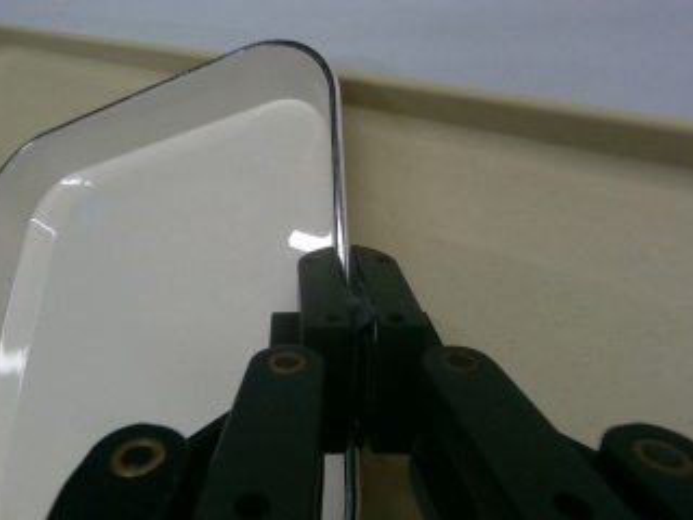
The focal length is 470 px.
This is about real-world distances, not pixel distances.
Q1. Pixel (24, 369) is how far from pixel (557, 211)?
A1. 0.182 m.

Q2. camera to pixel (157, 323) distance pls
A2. 0.147 m.

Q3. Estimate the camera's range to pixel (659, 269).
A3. 0.105 m.

